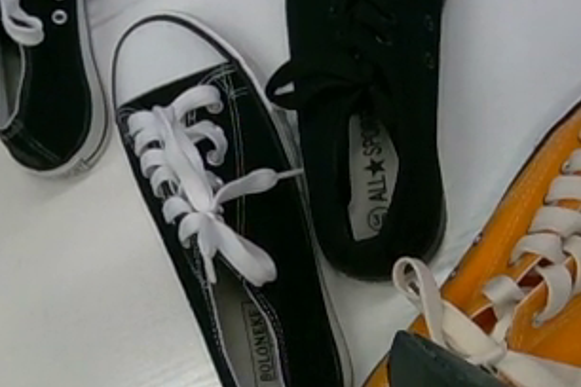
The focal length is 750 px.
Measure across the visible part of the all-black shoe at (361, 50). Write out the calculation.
True size ≈ 8.0 cm
Edge pixels: (288, 49), (438, 53)
Size in the image = sqrt((438 - 288)^2 + (53 - 49)^2) = 150 px
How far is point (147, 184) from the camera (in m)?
0.407
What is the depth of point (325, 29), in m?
0.379
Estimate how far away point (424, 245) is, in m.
0.349
